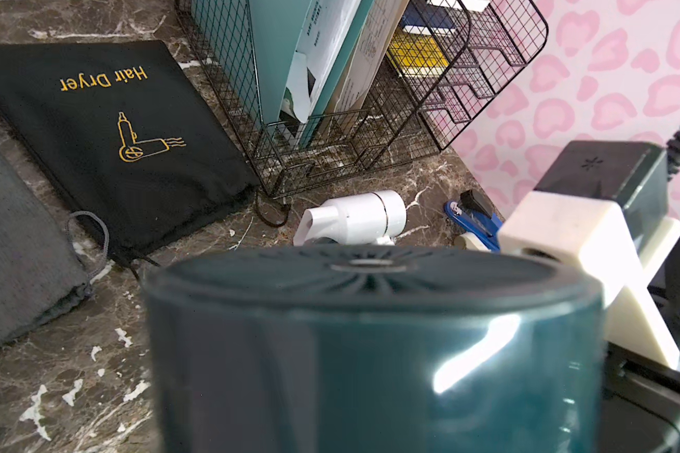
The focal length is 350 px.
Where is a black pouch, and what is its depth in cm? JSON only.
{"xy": [127, 141], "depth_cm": 40.2}
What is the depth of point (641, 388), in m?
0.132
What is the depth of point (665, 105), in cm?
56.2
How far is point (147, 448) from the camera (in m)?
0.320
